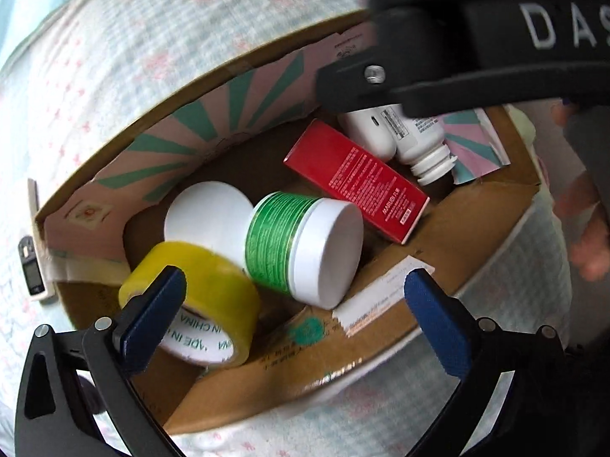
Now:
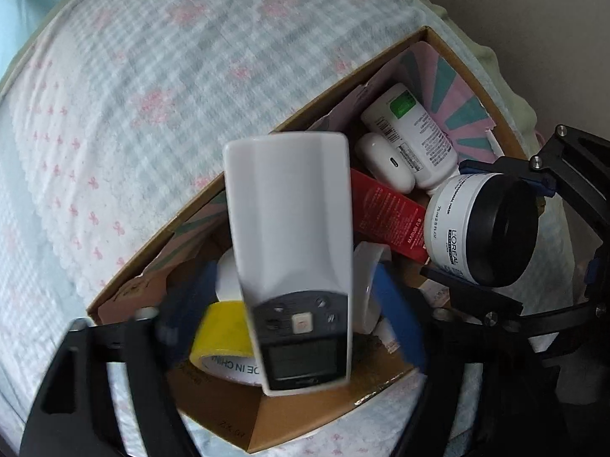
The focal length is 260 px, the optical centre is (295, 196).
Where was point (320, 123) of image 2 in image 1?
[294, 57]
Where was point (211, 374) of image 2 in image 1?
hidden
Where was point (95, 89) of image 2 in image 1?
[111, 48]
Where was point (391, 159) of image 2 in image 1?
[372, 118]
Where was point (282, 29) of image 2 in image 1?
[286, 14]
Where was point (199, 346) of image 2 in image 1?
[129, 282]
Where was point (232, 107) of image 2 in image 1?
hidden
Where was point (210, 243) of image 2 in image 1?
[175, 190]
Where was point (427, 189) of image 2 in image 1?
[409, 164]
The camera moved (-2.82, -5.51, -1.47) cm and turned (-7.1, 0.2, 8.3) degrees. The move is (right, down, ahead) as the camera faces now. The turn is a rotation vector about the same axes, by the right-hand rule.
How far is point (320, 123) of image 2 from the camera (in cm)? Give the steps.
Match in image 1: (294, 57)
Lens distortion: too large to triangulate
Depth: about 14.5 cm
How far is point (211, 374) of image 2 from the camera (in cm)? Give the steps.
Match in image 1: hidden, so can't triangulate
Depth: about 17.7 cm
